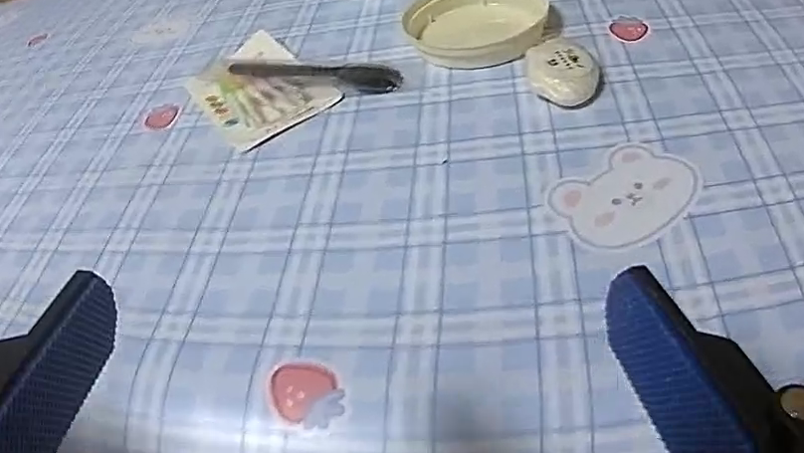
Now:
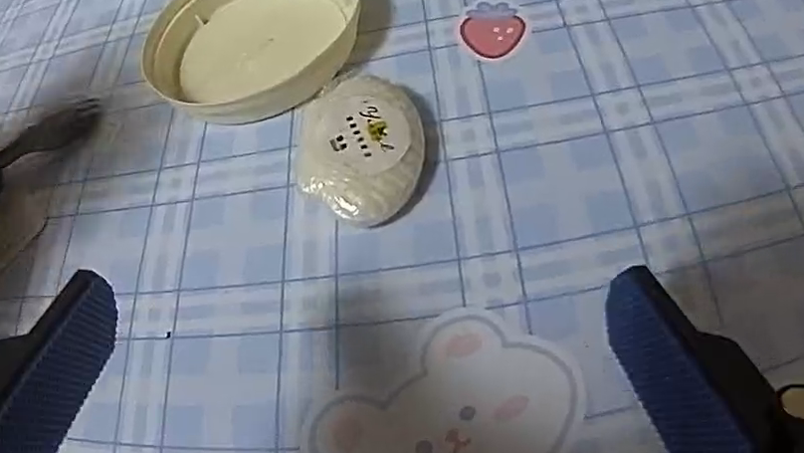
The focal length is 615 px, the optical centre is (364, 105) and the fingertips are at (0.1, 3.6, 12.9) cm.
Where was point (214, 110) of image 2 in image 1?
[460, 53]
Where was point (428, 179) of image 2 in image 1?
[601, 89]
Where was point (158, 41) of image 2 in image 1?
[410, 21]
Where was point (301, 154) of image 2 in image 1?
[526, 73]
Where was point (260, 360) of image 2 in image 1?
[510, 168]
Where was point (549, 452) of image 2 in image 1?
[687, 201]
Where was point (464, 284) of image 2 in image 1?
[627, 132]
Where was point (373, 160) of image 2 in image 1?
[574, 70]
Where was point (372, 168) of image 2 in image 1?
[573, 74]
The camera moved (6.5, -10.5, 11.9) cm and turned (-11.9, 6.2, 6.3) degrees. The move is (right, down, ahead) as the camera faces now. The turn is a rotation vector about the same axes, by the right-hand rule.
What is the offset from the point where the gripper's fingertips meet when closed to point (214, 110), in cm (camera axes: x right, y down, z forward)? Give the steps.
Match in image 1: (460, 53)
Lens distortion: small
Corrected for the turn = (460, 53) rotated by (11.9, -6.2, -6.3) degrees = (382, -86)
Shift in y = -86 - 110 = -196 px
Pixels from centre = -86 - 105 = -191 px
Depth = (focal length * move down - pixels from centre * move ahead) / shift = (615 * (-10.5) - (-191) * 11.9) / (-196) = (-6457.5 - (-2272.9)) / (-196) = -4184.6 / (-196) = 21.4 cm
Right of the camera = (x - centre x) * depth / focal length = (214 - 364) * 21.4 / 615 = -5.2 cm
Down from the camera = (y - centre y) * depth / focal length = (110 - 105) * 21.4 / 615 = 0.2 cm
From the fingertips = (right, down, depth) - fingertips = (-5.2, 0.2, 21.4) - (0.1, 3.6, 12.9) = (-5.3, -3.4, 8.5) cm
Between the fingers? no
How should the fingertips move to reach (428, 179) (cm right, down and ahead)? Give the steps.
Match in image 1: (601, 89)
Lens distortion: small
Corrected for the turn = (601, 89) rotated by (11.9, -6.2, -6.3) degrees = (523, -61)
Shift in y = -61 - 179 = -240 px
Pixels from centre = -61 - 105 = -166 px
Depth = (focal length * move down - pixels from centre * move ahead) / shift = (615 * (-10.5) - (-166) * 11.9) / (-240) = (-6457.5 - (-1975.4)) / (-240) = -4482.1 / (-240) = 18.7 cm
Right of the camera = (x - centre x) * depth / focal length = (428 - 364) * 18.7 / 615 = 1.9 cm
Down from the camera = (y - centre y) * depth / focal length = (179 - 105) * 18.7 / 615 = 2.3 cm
From the fingertips = (right, down, depth) - fingertips = (1.9, 2.3, 18.7) - (0.1, 3.6, 12.9) = (1.8, -1.3, 5.8) cm
Between the fingers? no
